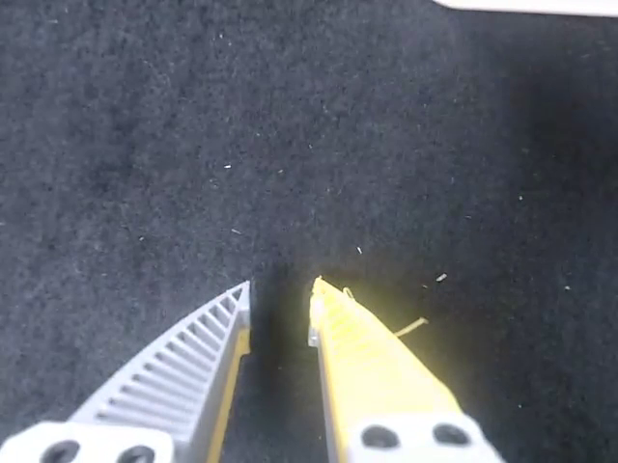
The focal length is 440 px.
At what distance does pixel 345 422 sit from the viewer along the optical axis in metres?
0.078

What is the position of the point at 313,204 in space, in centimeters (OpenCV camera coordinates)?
(0.5, -0.7, 13.6)

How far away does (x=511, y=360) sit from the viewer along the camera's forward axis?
13.4 centimetres

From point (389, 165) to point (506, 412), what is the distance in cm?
8.3

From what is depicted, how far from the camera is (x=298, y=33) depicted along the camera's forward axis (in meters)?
0.139

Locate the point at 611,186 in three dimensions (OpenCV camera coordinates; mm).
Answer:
(99, -12, 138)

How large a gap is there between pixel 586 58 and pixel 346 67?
3.01 inches

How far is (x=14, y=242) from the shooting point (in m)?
0.132

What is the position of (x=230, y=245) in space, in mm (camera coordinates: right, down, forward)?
(-21, 6, 135)

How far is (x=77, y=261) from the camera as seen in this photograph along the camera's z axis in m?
0.134

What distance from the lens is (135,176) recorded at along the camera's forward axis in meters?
0.135

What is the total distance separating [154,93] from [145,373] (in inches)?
3.44

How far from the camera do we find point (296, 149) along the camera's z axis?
5.38 inches

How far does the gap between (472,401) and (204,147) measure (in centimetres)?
11.3

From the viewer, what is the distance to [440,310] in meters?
0.134

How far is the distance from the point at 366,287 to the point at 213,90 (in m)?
0.078

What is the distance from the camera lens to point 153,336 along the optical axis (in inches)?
5.25
